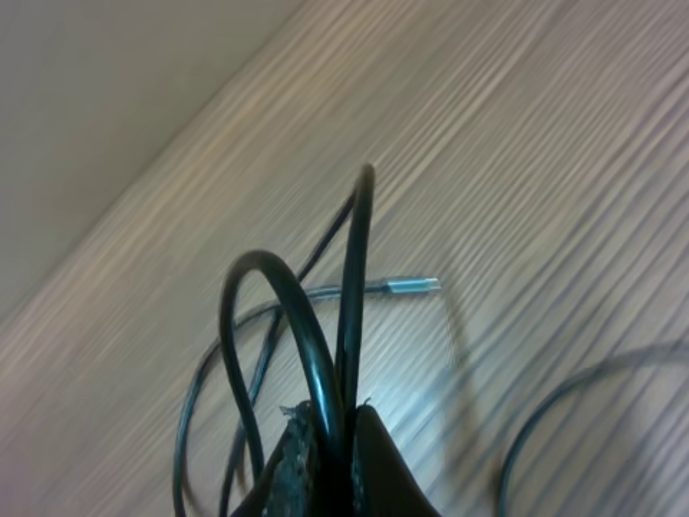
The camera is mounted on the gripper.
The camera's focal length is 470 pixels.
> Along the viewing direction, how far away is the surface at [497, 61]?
About 30.0 centimeters
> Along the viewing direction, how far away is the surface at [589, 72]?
About 28.1 centimeters
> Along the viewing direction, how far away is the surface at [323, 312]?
About 27.5 centimeters
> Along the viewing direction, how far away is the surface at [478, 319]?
About 25.1 centimeters
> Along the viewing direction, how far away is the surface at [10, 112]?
About 26.2 centimeters
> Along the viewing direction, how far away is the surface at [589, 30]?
About 29.0 centimeters
